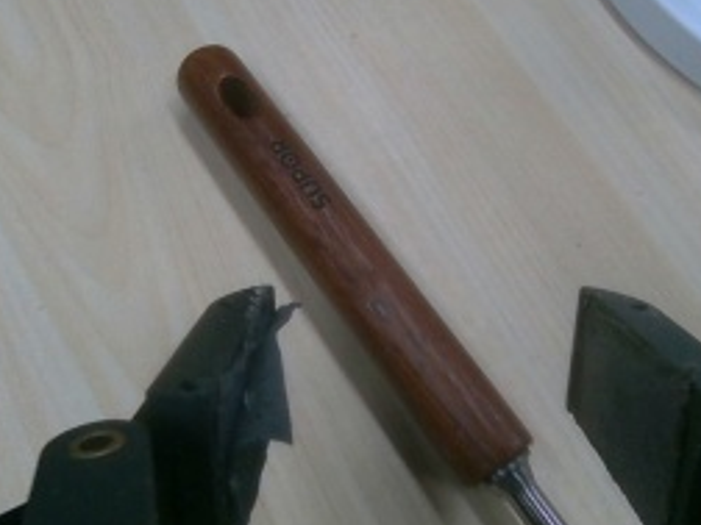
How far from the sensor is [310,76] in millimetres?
174

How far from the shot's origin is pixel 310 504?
0.129m

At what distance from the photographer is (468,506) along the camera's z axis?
130mm

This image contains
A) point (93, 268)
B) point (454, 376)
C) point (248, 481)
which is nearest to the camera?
point (248, 481)

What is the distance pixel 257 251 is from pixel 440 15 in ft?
0.310

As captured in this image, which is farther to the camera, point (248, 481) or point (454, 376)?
point (454, 376)

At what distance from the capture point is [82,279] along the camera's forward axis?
0.147 m

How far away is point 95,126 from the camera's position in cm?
16.5

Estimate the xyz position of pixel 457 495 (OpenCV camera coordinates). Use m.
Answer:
(0.024, 0.052, 0.131)

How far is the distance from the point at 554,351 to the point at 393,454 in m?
0.047

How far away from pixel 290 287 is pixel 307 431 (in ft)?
0.115

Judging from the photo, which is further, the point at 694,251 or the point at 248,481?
the point at 694,251

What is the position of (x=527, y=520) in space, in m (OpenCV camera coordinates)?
(0.037, 0.055, 0.124)

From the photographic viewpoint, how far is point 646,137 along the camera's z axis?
0.172m

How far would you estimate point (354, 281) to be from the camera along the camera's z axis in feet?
0.430

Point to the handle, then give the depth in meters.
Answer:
(351,270), 0.132 meters

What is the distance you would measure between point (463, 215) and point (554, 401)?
0.052m

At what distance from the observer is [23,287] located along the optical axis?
14.6 centimetres
